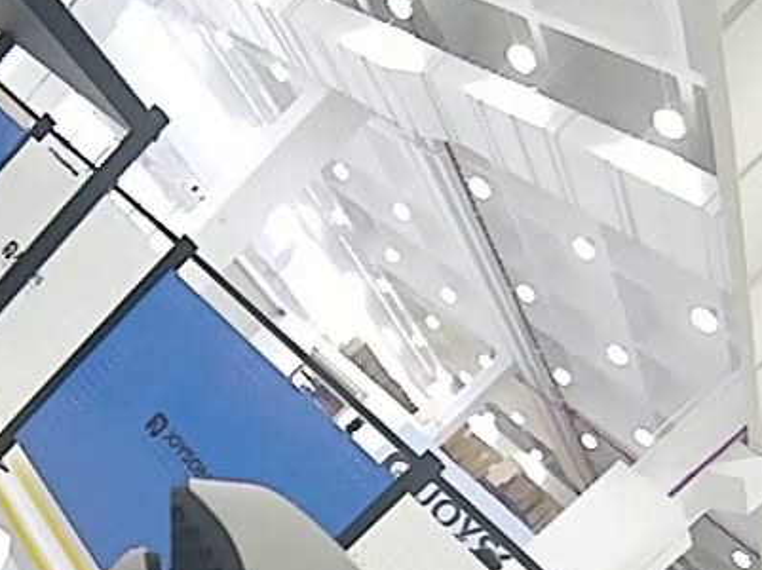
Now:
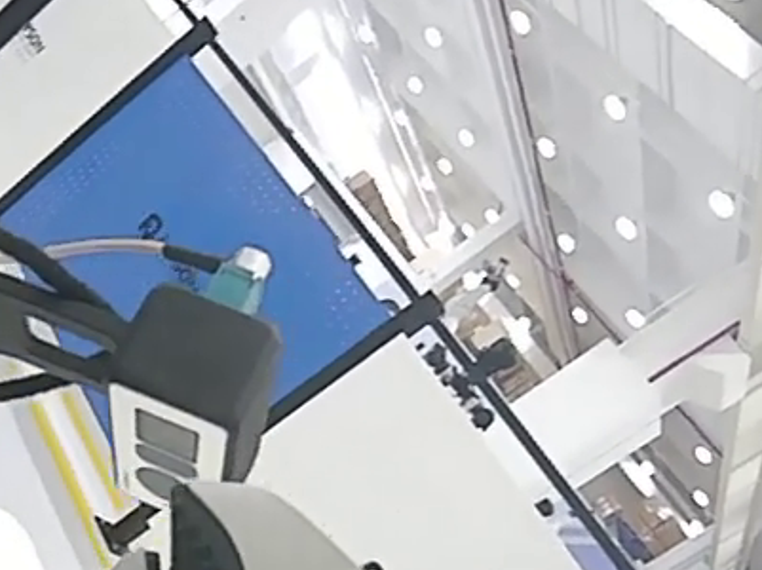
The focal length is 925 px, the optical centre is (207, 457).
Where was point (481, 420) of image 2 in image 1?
[495, 565]
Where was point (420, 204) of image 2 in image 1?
[415, 359]
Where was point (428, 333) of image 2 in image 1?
[432, 490]
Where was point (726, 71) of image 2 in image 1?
[682, 201]
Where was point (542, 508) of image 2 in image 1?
out of view
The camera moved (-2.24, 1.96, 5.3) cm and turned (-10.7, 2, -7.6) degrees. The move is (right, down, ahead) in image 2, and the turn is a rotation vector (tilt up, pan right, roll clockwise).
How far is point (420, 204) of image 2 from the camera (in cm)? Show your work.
Match in image 1: (415, 359)
Lens distortion: small
Without the rotation = (415, 359) rotated by (10.7, -2, 7.6) degrees = (411, 208)
Shift in x = 411 − 420 = -9 px, too small to triangulate
Depth ≈ 476.5 cm
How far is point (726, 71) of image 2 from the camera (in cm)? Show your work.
Match in image 1: (682, 201)
Lens distortion: too large to triangulate
Depth ≈ 306.2 cm
